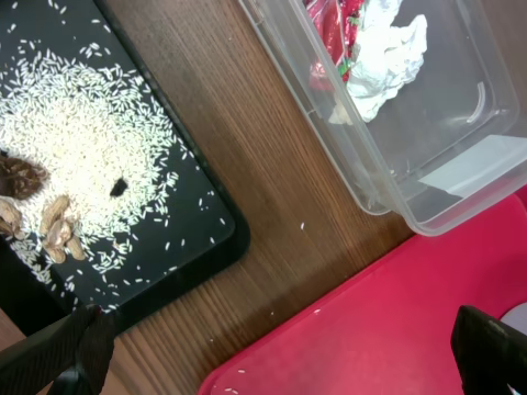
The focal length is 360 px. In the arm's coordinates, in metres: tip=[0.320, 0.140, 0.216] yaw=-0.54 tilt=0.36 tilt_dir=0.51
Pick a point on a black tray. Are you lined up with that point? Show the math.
Black tray: pixel (34, 306)
Spot straight below the gripper: (234, 200)
Offset right in the picture ~ -0.167 m
Offset up in the picture ~ -0.086 m
Picture right, in the arm's axes = (cos(yaw), sin(yaw)) = (cos(-0.54), sin(-0.54)) = (0.858, -0.514)
Picture up, in the arm's axes = (-sin(yaw), cos(yaw)) = (0.514, 0.858)
Move = offset right * picture right + offset up * picture up = -0.167 * (0.858, -0.514) + (-0.086) * (0.514, 0.858) = (-0.187, 0.012) m
Target = tip + move = (0.320, 0.140) + (-0.187, 0.012) = (0.133, 0.152) m
Distance to move = sqrt((-0.187)**2 + 0.012**2) = 0.187 m
Lined up (within 0.02 m)? 0.187 >= 0.02, so no
